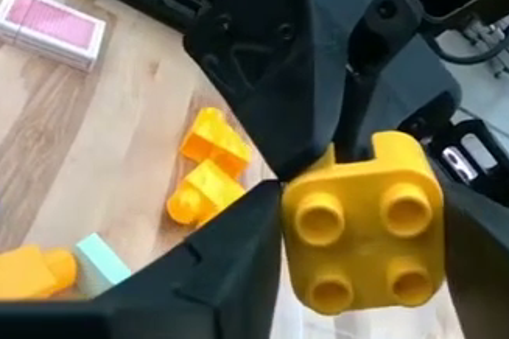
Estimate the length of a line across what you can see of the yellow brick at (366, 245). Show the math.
True size ≈ 3.0 cm
Edges: (357, 162), (373, 309)
Size in pixels = √((373 − 357)² + (309 − 162)²) = 148 px
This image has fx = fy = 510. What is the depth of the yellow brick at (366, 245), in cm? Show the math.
Distance from the camera = focal length × true size ÷ size in pixels = 510 × 3.0 ÷ 148 = 10.3 cm
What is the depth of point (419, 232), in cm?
9.6
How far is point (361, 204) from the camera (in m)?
0.098
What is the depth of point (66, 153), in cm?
41.3
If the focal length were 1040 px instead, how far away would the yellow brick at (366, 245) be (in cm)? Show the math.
Distance from the camera = focal length × true size ÷ size in pixels = 1040 × 3.0 ÷ 148 = 21.1 cm
